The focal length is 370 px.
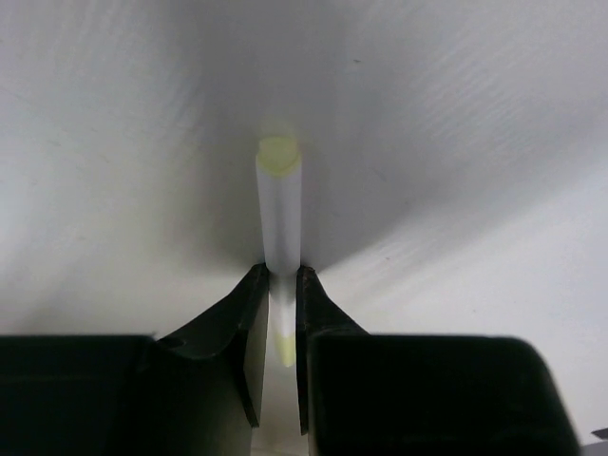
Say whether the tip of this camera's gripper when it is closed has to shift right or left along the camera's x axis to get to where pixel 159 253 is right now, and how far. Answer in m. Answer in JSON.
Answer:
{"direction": "left", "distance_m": 0.047}

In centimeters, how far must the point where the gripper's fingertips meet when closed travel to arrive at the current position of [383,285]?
4.4

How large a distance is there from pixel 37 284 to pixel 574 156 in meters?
0.204

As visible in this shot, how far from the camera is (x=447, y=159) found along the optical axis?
0.379 ft

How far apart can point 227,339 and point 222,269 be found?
0.076 meters

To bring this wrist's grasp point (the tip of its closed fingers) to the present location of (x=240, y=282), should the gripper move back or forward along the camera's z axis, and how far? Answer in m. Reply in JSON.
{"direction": "back", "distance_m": 0.030}

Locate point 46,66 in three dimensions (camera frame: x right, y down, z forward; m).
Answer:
(-0.063, -0.042, 0.093)

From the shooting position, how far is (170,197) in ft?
0.404

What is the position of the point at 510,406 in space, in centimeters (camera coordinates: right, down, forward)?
(1.7, 1.4, 3.0)

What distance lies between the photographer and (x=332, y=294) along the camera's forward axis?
0.162m

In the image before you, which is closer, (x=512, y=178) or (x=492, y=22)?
(x=492, y=22)

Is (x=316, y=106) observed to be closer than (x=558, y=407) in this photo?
No

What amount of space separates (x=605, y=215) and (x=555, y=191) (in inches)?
1.07

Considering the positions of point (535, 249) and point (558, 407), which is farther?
point (535, 249)

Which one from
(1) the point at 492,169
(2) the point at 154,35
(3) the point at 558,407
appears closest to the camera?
(3) the point at 558,407

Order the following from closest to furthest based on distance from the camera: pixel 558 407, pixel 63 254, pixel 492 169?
pixel 558 407 → pixel 492 169 → pixel 63 254

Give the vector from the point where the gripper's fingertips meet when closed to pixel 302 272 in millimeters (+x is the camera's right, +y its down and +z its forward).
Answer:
(7, -2, -16)

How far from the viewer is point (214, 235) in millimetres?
136

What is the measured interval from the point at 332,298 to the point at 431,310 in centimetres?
4.9

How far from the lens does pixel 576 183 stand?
0.124m

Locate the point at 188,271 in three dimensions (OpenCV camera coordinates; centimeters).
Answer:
(-4.3, 1.6, 15.0)

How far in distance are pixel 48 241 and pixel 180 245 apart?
0.048 m

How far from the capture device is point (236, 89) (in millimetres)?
99

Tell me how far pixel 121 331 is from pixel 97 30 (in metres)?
0.138

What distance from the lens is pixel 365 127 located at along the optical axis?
10.7 cm

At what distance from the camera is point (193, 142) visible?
0.358 feet

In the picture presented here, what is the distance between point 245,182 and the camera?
4.72 inches
